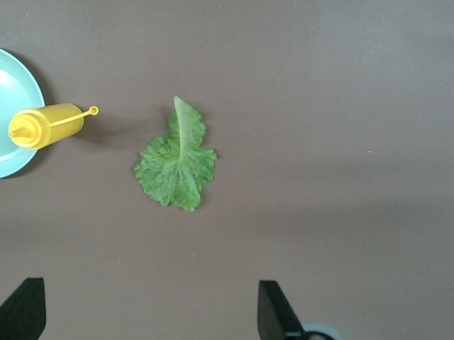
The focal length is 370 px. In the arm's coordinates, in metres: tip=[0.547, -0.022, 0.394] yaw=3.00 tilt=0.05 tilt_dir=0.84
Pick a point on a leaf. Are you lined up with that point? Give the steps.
Leaf: at (175, 168)
Going straight down, the gripper lands at: (177, 154)
Gap right in the picture: about -0.003 m
Gap up in the picture: about -0.021 m
Picture right, in the arm's axes = (cos(yaw), sin(yaw)) = (cos(3.00), sin(3.00)) = (-0.990, 0.141)
Picture up, in the arm's axes = (-sin(yaw), cos(yaw)) = (-0.141, -0.990)
Move = gap right * picture right + gap up * picture up = -0.003 * (-0.990, 0.141) + (-0.021) * (-0.141, -0.990) = (0.006, 0.020) m
Target = tip + move = (0.547, -0.022) + (0.006, 0.020) = (0.553, -0.002) m
Length of the move = sqrt(0.006^2 + 0.020^2) = 0.021 m
Lined up (within 0.02 m)? 0.021 >= 0.02, so no
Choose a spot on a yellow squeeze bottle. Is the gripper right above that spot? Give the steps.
Yellow squeeze bottle: at (36, 127)
Going straight down, the gripper lands at: (177, 154)
Gap right in the picture: about -0.151 m
Gap up in the picture: about 0.054 m
Picture right, in the arm's axes = (cos(yaw), sin(yaw)) = (cos(3.00), sin(3.00)) = (-0.990, 0.141)
Picture up, in the arm's axes = (-sin(yaw), cos(yaw)) = (-0.141, -0.990)
Move = gap right * picture right + gap up * picture up = -0.151 * (-0.990, 0.141) + 0.054 * (-0.141, -0.990) = (0.142, -0.075) m
Target = tip + move = (0.547, -0.022) + (0.142, -0.075) = (0.689, -0.097) m
Length of the move = sqrt(0.142^2 + (-0.075)^2) = 0.161 m
Lined up (within 0.02 m)? 0.161 >= 0.02, so no
